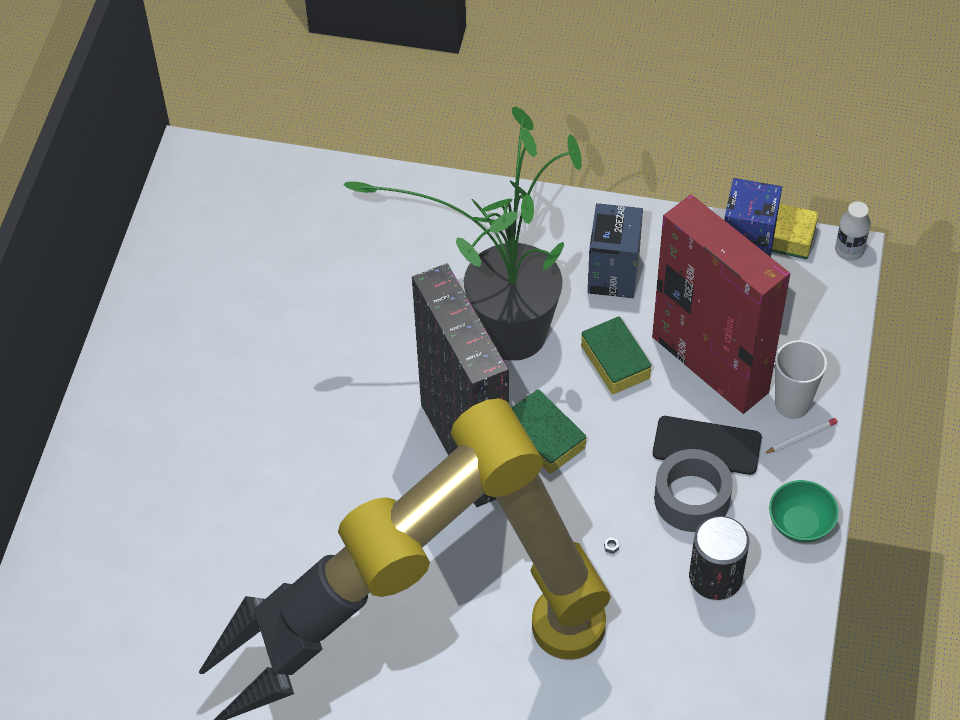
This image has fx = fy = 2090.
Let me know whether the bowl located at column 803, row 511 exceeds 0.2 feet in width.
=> yes
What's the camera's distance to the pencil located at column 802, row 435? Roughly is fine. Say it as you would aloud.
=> ten feet
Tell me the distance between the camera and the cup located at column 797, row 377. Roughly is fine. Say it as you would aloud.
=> ten feet
